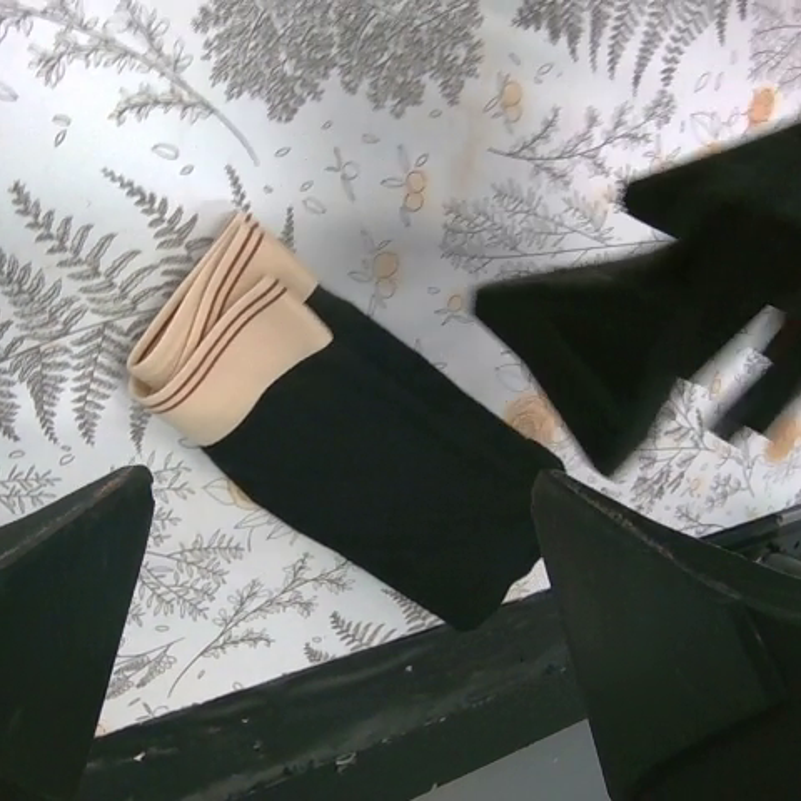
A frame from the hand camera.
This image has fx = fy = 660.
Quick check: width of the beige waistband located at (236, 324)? 48 mm
